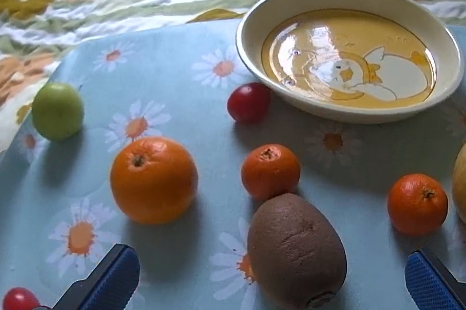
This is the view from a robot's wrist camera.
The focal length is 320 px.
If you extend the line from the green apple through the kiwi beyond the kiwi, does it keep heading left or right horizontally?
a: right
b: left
a
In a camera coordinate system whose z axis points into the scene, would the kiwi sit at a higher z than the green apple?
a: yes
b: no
b
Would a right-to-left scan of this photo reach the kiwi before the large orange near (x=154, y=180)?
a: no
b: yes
b
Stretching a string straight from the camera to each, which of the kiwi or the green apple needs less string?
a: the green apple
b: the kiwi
b
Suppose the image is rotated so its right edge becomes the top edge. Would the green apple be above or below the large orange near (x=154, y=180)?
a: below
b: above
a
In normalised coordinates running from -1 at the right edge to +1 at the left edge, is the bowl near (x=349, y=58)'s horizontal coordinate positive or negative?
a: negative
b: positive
a
